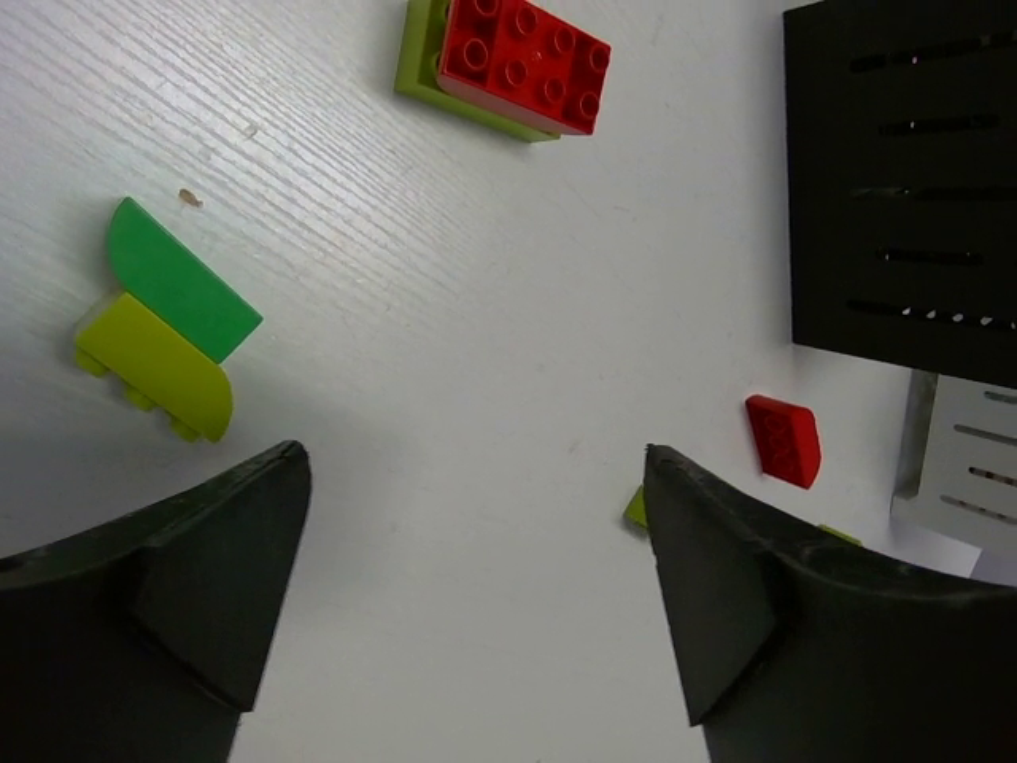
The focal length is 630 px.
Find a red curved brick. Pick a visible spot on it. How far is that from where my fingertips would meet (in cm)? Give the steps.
Where the fingertips would meet: pixel (474, 457), depth ≈ 14.9 cm
Red curved brick: pixel (785, 439), depth ≈ 37.7 cm
Ahead = object depth - fingertip depth = 37.7 - 14.9 = 22.8 cm
Right of the fingertips ≈ 18.1 cm
Down from the fingertips ≈ 1.5 cm
Distance = sqrt(ahead^2 + right^2 + down^2) = sqrt(22.8^2 + 18.1^2 + 1.5^2) = 29.1 cm
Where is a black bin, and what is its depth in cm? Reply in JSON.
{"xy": [906, 175], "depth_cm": 30.1}
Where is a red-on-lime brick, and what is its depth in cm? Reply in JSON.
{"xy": [517, 64], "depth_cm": 20.2}
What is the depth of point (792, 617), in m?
0.075
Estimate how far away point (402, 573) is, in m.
0.276
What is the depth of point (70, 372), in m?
0.190
